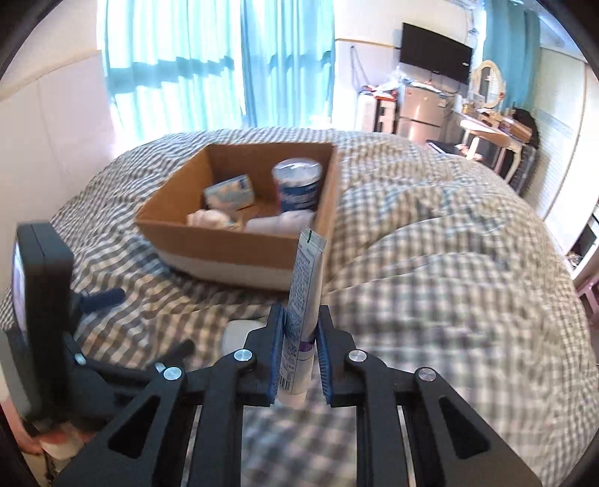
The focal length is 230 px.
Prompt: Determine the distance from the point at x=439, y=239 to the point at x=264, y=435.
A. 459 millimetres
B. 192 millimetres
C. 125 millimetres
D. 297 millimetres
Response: D

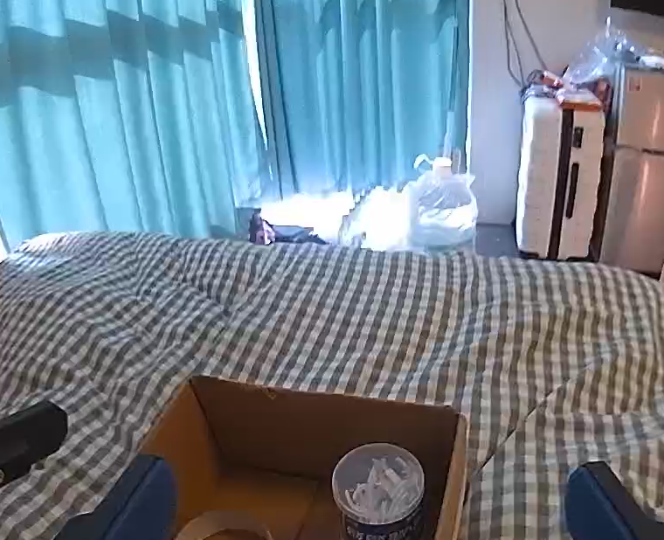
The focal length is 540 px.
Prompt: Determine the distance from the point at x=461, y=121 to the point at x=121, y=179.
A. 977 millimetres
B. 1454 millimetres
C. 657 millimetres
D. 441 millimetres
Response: B

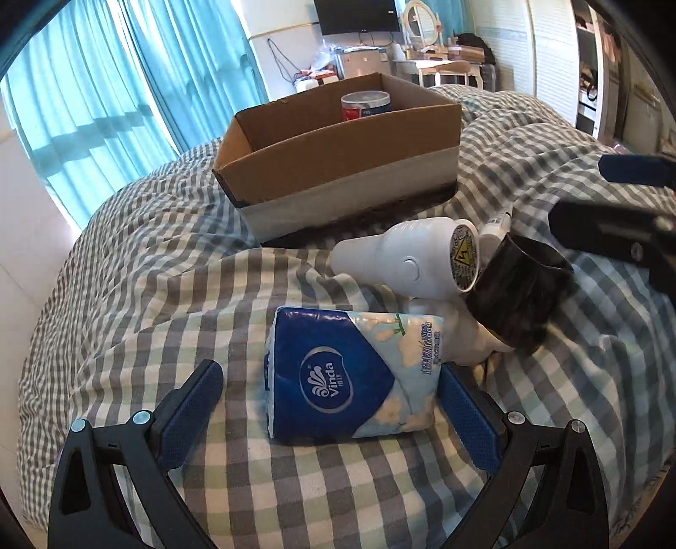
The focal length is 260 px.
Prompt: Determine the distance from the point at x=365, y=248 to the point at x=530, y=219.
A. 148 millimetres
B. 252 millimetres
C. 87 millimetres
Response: A

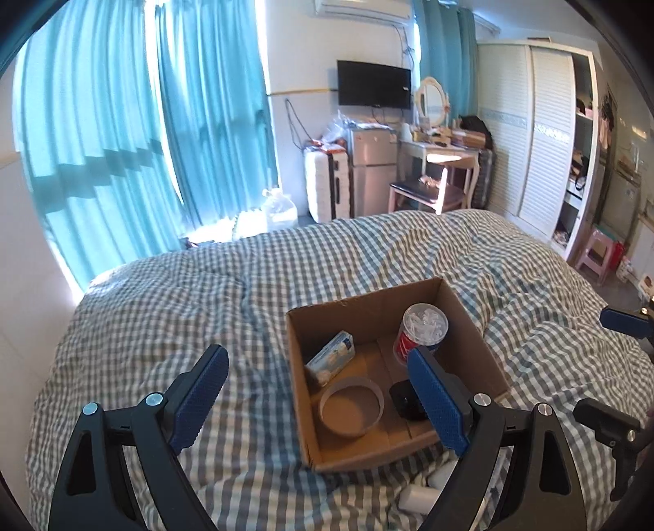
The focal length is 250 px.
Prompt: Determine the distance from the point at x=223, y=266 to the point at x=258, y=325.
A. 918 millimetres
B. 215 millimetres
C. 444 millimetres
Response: B

